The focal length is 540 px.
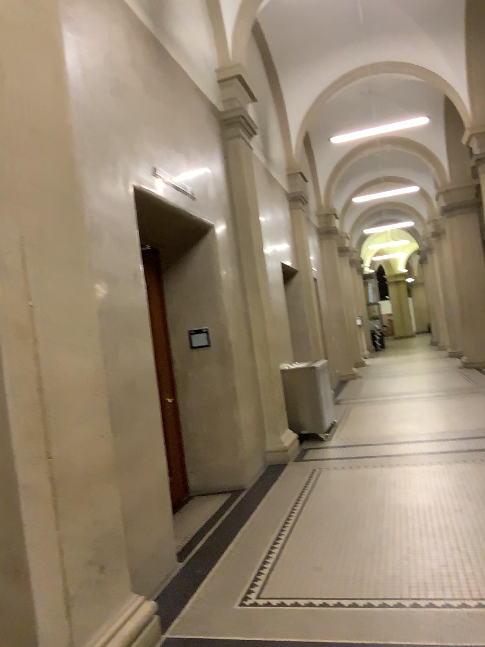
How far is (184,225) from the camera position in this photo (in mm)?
4961

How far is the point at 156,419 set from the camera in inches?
136

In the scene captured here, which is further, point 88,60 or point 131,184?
point 131,184

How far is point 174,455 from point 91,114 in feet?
8.80

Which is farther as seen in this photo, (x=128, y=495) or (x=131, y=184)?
(x=131, y=184)

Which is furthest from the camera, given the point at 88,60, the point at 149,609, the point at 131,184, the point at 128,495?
the point at 131,184

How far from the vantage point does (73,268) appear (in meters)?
2.64

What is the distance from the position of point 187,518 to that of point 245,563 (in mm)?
953

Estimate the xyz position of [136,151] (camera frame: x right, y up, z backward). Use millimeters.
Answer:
(-784, 1230, -4004)

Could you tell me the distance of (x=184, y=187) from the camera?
468 cm

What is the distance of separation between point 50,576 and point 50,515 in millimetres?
251

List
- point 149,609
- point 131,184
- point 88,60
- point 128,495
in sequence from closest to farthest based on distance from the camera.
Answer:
point 149,609 → point 128,495 → point 88,60 → point 131,184

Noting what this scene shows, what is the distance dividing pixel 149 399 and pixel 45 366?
116 cm

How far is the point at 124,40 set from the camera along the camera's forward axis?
13.2 feet

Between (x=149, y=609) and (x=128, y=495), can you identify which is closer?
(x=149, y=609)

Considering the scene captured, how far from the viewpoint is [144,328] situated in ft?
12.1

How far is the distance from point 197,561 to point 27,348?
214 centimetres

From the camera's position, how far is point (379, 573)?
10.4 ft

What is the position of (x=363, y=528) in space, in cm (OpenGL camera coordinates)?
(88, -152, -386)

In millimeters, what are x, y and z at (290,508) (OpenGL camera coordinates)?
(408, -1590, -4453)

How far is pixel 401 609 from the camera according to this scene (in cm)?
275

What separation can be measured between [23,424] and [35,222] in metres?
0.92

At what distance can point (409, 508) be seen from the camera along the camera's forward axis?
163 inches
